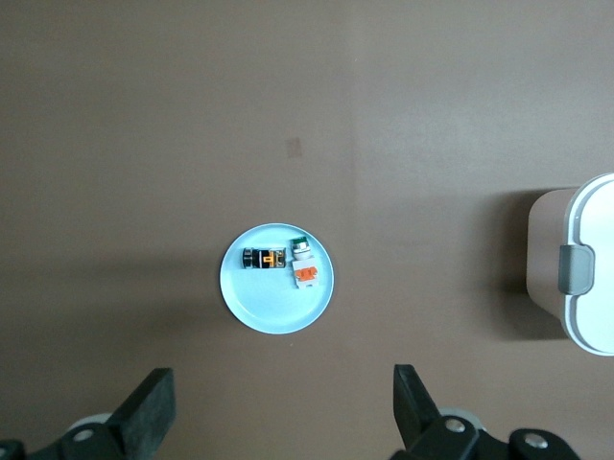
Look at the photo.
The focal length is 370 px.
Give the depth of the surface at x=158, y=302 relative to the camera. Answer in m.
Approx. 0.62 m.
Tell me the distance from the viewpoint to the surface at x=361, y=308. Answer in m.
Approx. 0.63 m.
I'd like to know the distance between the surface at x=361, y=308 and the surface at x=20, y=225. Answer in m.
Approx. 0.58 m.
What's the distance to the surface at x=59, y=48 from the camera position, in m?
Approx. 0.58 m.
